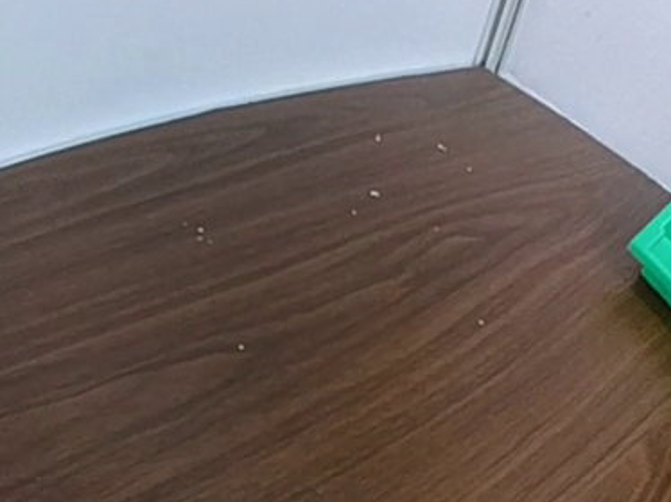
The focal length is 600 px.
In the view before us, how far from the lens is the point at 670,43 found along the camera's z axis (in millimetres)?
578

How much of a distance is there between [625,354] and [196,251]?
288 mm

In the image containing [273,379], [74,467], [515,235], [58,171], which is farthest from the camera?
[515,235]

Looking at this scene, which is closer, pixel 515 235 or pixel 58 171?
pixel 58 171

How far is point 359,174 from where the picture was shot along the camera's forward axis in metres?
0.469

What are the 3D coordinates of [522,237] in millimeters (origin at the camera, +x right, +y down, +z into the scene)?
(143, -12, 447)

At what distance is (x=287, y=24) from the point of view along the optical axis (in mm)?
544

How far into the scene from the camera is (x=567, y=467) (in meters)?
0.293

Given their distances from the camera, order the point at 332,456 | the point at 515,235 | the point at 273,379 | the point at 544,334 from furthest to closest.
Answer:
1. the point at 515,235
2. the point at 544,334
3. the point at 273,379
4. the point at 332,456

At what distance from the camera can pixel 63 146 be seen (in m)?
0.438

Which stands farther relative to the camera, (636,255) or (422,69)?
(422,69)

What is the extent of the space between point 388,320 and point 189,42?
0.302m

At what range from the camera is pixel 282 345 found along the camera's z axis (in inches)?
12.79

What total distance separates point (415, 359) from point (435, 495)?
85mm

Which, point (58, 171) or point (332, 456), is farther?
point (58, 171)

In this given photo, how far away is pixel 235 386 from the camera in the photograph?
299mm

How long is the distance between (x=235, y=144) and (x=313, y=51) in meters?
0.167

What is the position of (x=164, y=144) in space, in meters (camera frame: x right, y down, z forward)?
(-0.134, -0.086, 0.459)

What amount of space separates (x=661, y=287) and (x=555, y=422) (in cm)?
17.0

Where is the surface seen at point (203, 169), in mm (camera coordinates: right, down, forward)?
(-97, -61, 439)

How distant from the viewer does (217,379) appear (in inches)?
11.78

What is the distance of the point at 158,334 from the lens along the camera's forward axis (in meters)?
0.315

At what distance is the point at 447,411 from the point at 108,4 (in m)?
0.379
